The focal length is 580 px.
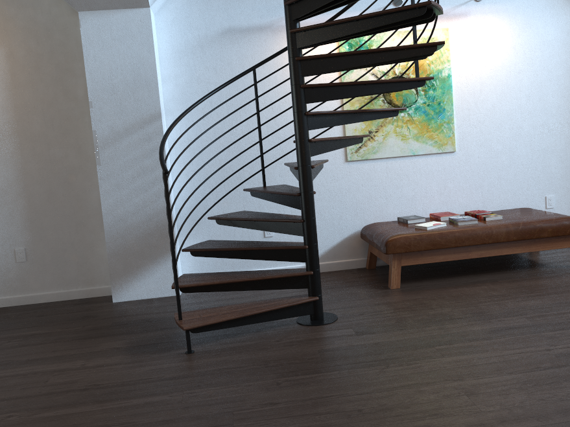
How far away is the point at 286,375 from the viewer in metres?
3.22

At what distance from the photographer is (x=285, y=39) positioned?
5.37 metres

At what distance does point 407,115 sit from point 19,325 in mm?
3922

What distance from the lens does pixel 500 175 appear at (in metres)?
5.73

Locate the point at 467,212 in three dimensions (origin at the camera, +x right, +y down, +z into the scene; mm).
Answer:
(1755, -13, 5492)

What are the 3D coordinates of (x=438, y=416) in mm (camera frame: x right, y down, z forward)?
(693, 919, 2613)

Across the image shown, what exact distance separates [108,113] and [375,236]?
8.41 ft

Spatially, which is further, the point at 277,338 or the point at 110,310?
the point at 110,310

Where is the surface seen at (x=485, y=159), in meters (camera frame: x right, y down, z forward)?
(2.00, -0.54, 5.69)

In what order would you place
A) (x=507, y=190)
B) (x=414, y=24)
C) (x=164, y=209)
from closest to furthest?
(x=414, y=24)
(x=164, y=209)
(x=507, y=190)

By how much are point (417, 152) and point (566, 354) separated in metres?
2.82

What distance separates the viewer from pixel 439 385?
9.58 feet

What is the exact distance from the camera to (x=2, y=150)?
206 inches

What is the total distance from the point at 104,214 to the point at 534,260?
13.0 feet

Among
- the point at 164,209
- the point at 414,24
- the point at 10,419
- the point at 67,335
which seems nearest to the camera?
the point at 10,419

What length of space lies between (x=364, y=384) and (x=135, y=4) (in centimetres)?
368

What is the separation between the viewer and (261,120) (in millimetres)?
5433

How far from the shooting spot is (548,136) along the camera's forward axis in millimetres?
5733

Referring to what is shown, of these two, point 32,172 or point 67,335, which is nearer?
point 67,335

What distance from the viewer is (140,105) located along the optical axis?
502 cm

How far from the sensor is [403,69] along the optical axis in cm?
550

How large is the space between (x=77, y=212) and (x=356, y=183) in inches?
104
